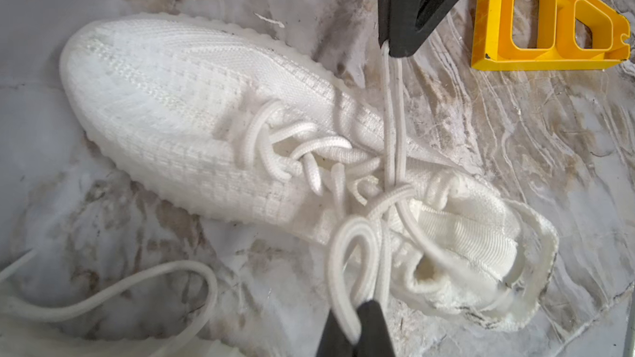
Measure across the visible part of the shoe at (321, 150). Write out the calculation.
Physical size ≈ 22.4 cm
Edge pixels: (91, 24), (549, 276)
Size in the image = sqrt((549 - 91)^2 + (276 - 24)^2) = 523 px
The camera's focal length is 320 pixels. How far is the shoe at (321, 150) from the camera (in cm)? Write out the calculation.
Distance from the camera = focal length * physical size / size in the image = 320 * 22.4 / 523 = 13.7 cm
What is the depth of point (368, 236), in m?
0.106
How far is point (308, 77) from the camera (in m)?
0.152
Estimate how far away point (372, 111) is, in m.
0.152
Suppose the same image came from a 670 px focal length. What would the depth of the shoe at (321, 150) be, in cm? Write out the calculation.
Distance from the camera = focal length * physical size / size in the image = 670 * 22.4 / 523 = 28.7 cm
